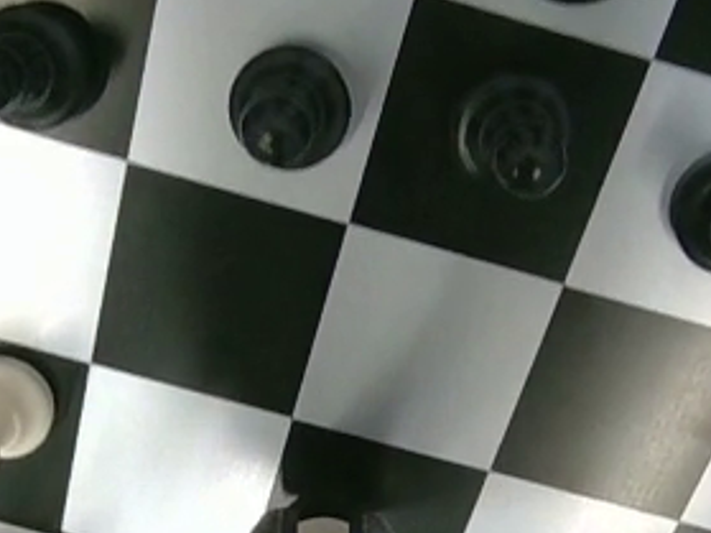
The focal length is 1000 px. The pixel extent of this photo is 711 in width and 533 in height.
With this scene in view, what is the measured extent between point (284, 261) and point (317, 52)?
2.9 cm

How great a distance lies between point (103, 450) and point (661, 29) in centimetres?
10.0

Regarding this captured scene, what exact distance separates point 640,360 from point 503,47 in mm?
49

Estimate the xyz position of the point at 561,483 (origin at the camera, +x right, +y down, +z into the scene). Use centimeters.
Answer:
(3.2, 3.4, 15.3)

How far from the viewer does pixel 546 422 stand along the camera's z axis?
0.149m

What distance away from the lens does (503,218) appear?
14.0 centimetres

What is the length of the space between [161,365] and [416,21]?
6.1 centimetres

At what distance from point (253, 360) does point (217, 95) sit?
0.038m

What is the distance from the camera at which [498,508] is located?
0.154m

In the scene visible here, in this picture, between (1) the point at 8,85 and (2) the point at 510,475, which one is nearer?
(1) the point at 8,85

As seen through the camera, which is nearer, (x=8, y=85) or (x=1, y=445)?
(x=8, y=85)

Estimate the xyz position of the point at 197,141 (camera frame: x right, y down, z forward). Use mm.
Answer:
(-21, -16, 138)

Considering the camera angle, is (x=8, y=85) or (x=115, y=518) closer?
(x=8, y=85)

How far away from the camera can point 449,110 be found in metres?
0.136

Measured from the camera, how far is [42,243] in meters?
0.144

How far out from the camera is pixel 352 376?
148mm

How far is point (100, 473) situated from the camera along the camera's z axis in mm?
155

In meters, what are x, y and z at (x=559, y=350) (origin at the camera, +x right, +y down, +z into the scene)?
(0.030, 0.012, 0.146)

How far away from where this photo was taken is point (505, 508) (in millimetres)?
154

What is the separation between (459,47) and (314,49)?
0.019m

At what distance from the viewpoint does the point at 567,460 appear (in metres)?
0.151
